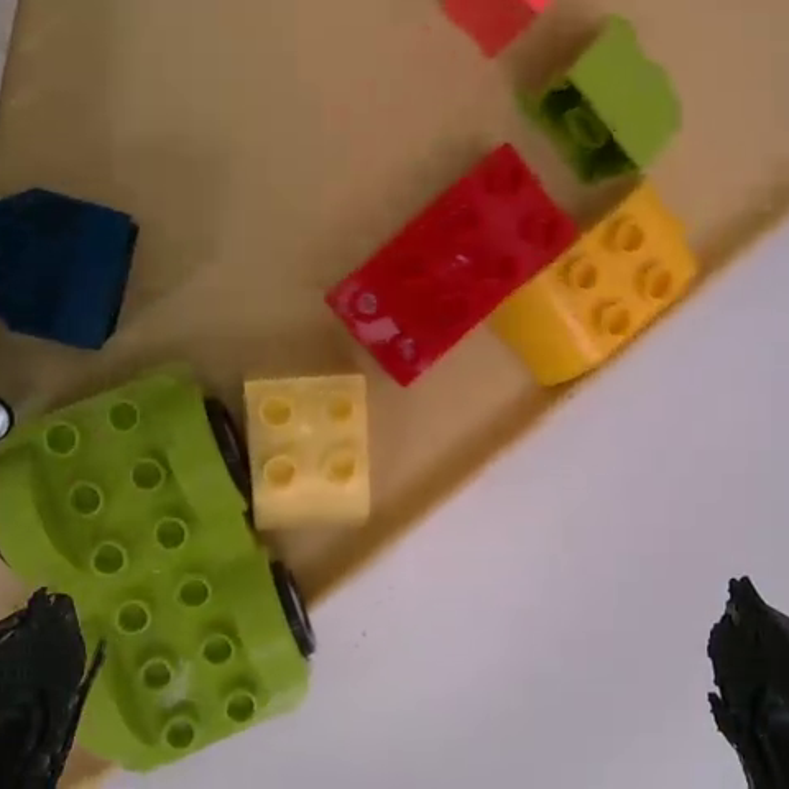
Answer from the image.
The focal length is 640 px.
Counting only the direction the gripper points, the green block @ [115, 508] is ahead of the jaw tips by 6 cm.
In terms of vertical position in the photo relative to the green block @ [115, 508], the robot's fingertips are further down.
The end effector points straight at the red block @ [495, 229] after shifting 3 cm right and 4 cm up.
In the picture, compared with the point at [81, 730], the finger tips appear higher.
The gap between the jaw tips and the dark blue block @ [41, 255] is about 11 cm.
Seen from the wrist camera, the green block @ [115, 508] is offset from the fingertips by 7 cm left.
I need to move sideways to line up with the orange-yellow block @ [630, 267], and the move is 7 cm right.
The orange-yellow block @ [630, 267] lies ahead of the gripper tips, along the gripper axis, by 11 cm.
